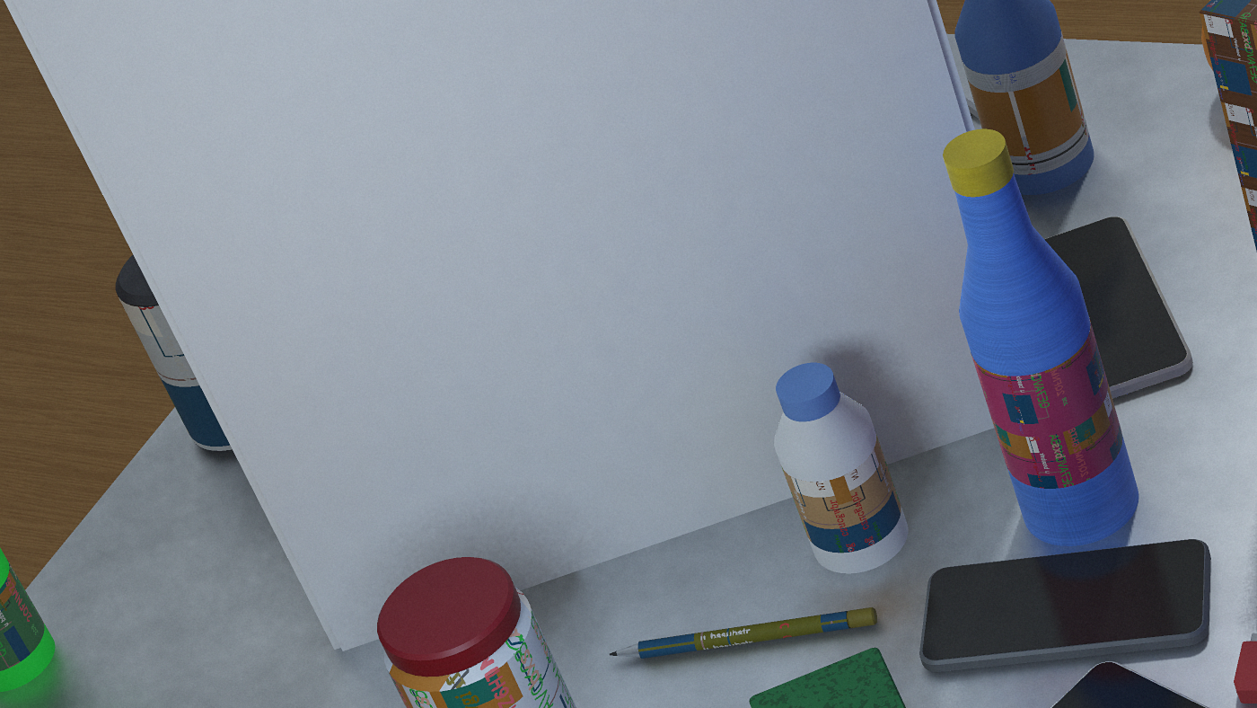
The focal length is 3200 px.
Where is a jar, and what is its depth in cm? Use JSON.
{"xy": [468, 641], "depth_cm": 150.4}
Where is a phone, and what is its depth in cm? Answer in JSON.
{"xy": [1067, 606], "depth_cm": 157.2}
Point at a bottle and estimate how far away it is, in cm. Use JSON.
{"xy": [1036, 358], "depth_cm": 153.9}
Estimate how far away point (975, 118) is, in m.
1.926
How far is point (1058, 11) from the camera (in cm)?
341.5
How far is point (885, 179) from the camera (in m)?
1.601
